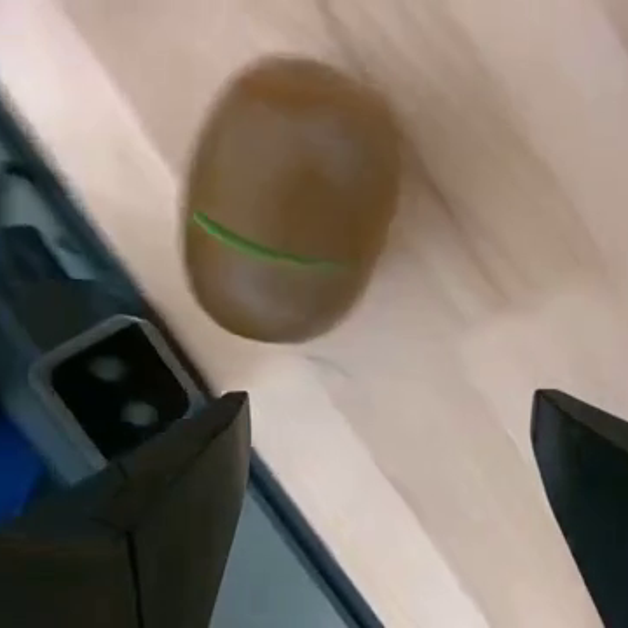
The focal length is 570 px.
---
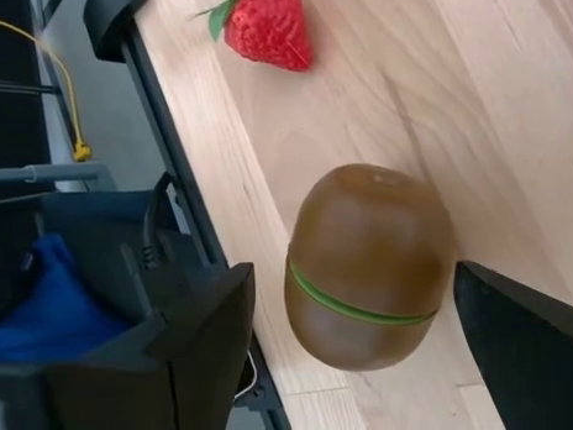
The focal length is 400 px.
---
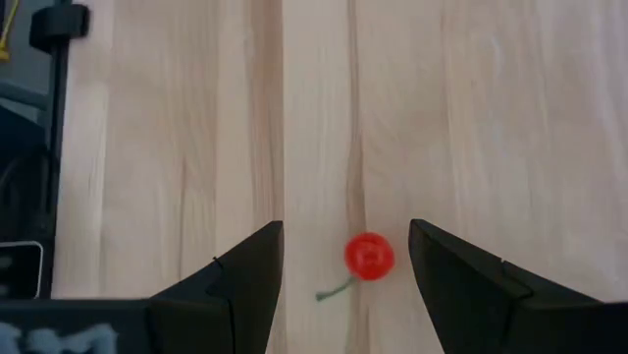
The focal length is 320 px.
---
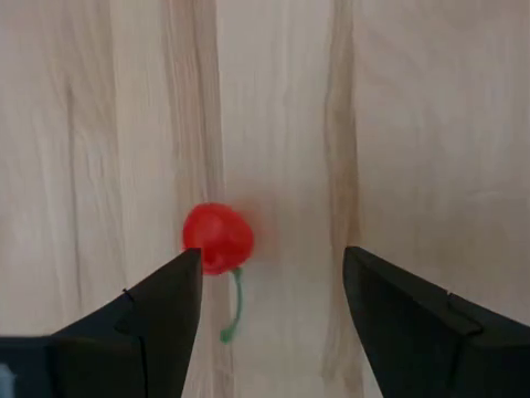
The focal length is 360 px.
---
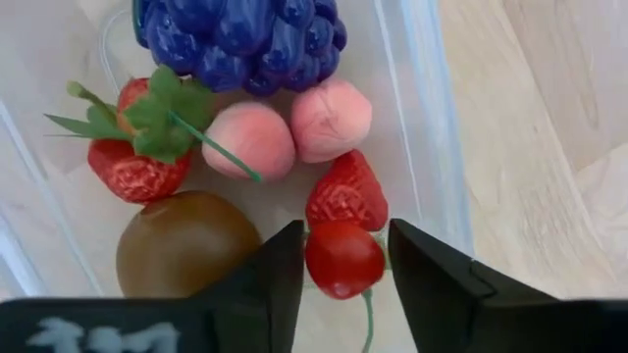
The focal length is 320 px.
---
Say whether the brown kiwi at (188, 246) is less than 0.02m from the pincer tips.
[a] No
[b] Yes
[a] No
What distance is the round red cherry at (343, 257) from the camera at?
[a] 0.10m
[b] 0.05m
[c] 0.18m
[a] 0.10m
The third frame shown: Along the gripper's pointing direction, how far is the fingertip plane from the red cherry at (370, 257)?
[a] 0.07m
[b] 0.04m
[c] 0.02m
[b] 0.04m
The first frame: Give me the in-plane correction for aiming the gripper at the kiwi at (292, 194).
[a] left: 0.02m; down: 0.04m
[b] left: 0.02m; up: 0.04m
[b] left: 0.02m; up: 0.04m
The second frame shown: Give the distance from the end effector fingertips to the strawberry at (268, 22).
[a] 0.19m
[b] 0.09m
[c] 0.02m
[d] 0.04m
[b] 0.09m
